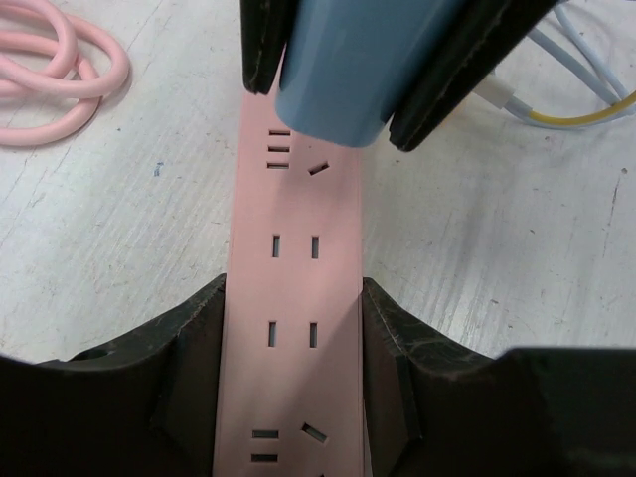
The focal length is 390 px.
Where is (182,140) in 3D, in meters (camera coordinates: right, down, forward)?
(-0.056, -0.044, 0.170)

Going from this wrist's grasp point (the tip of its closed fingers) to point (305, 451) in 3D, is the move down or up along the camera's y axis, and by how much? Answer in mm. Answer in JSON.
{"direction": "down", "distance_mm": 45}

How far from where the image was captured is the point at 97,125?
172 mm

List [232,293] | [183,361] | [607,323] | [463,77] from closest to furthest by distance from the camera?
[463,77] < [183,361] < [232,293] < [607,323]

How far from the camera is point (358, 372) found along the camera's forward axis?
0.392ft

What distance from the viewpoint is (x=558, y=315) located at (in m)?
0.151

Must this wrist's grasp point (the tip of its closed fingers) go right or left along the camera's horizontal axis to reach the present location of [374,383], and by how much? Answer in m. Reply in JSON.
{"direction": "right", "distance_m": 0.023}

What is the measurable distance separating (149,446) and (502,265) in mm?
139

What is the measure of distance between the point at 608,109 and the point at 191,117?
188 millimetres

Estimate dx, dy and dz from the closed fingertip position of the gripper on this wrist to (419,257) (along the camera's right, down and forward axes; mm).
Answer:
(49, -10, 8)

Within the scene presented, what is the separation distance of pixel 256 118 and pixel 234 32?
6.9cm

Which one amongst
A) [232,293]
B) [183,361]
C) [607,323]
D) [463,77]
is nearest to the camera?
[463,77]

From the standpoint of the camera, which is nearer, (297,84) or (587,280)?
(297,84)

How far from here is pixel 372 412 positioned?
0.375 ft

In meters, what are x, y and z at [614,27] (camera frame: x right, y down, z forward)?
(0.147, -0.104, 0.187)

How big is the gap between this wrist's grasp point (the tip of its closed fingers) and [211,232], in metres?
0.042

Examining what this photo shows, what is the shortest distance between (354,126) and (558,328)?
0.401 feet

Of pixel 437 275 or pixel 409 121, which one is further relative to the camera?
pixel 437 275

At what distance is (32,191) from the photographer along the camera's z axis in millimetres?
163

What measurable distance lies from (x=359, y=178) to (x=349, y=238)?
0.023 m

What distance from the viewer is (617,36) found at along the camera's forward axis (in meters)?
0.185

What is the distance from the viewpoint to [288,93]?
8.4 cm

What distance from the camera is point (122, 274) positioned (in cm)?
15.4

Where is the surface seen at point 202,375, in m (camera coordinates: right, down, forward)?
(-0.030, 0.037, 0.109)

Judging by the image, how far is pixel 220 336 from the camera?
127 millimetres

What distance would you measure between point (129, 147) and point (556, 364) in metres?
0.176
